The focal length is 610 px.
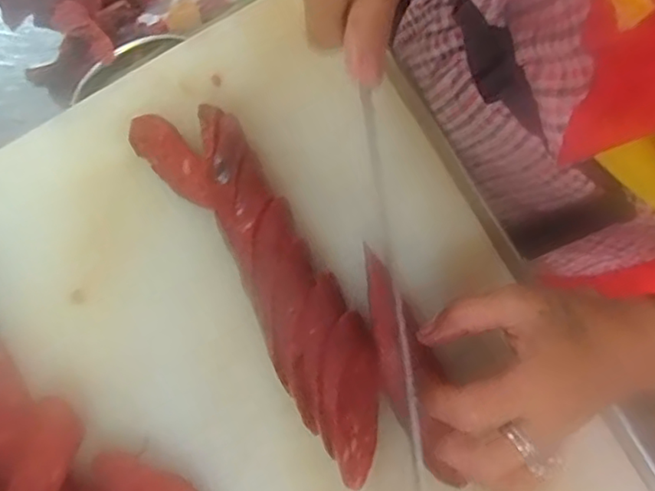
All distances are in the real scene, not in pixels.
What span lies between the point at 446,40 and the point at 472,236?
4.69 inches

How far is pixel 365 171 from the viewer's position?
40.0 centimetres

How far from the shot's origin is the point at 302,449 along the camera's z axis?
1.244 ft

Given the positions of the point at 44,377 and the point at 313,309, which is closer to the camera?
the point at 313,309

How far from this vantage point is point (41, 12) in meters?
0.416

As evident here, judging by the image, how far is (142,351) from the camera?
0.378 metres

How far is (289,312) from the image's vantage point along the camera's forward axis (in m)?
0.342

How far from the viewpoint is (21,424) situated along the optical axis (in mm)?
377

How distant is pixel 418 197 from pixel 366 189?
0.034 m

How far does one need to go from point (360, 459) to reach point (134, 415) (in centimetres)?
13.9

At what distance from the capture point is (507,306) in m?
0.324

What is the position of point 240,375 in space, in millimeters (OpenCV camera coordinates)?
(-53, 80, 380)

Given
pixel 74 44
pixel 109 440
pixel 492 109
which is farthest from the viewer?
pixel 74 44

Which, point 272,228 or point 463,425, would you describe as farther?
point 272,228

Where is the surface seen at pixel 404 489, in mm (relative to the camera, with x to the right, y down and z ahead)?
(45, 144, 368)

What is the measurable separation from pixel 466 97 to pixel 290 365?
0.181 m

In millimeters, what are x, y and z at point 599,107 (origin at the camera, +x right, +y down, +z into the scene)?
(104, -53, 234)

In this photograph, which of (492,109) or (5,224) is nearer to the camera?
(492,109)

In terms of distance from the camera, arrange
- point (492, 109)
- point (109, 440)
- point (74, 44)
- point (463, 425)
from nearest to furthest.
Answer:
point (463, 425) < point (492, 109) < point (109, 440) < point (74, 44)

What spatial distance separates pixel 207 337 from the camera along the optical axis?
0.380 metres

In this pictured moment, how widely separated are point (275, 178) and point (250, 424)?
0.155 meters

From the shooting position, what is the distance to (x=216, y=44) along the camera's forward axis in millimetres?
400

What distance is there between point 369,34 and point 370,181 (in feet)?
0.420
